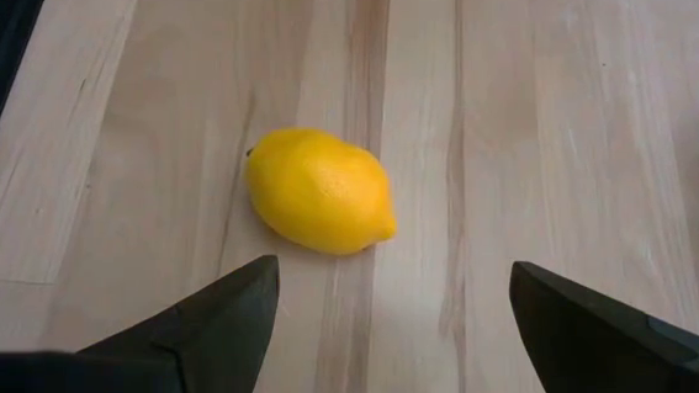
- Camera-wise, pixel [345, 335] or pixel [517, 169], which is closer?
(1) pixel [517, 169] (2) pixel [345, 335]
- 2
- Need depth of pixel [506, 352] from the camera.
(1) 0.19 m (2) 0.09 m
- 1
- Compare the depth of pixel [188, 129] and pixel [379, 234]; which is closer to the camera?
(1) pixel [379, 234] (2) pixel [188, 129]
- 1
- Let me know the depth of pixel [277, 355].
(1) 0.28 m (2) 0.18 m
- 2
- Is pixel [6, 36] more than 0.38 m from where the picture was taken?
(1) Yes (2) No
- 2
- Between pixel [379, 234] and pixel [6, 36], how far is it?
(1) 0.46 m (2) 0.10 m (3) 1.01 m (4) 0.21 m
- 4
